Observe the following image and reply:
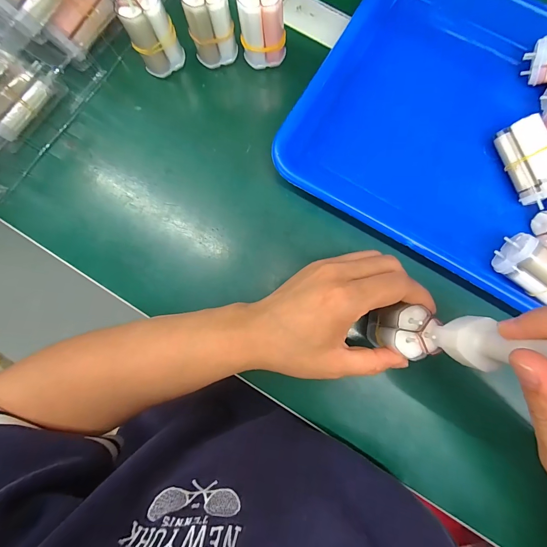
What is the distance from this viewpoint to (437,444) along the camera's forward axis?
0.26 metres

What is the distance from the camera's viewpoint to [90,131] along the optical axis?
11.63 inches

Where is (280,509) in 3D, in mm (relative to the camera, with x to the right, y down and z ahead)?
(4, 126, 180)

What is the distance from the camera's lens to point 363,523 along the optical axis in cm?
20.4

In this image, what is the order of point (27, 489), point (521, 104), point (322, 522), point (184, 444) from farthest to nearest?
point (521, 104), point (184, 444), point (322, 522), point (27, 489)

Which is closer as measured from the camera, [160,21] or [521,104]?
[160,21]

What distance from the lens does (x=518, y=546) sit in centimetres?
24.3

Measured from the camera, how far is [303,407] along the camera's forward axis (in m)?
0.27

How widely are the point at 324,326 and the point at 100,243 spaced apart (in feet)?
0.69

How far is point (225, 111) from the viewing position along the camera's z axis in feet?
0.96

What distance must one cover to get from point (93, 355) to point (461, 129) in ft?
1.14

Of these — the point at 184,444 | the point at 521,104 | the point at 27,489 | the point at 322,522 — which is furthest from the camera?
the point at 521,104

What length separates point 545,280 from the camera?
23.3 cm

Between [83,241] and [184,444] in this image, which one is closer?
[184,444]

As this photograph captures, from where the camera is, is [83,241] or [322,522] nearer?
[322,522]

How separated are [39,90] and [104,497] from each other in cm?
31.9

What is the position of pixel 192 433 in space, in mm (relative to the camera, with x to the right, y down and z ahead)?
(-59, 116, 246)

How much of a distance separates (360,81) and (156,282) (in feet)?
0.82

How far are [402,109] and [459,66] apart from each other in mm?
70

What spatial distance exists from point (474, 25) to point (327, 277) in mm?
289

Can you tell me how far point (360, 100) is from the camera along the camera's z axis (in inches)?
10.81

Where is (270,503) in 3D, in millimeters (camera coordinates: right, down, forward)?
(-1, 123, 181)

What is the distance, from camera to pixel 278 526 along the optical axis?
175mm
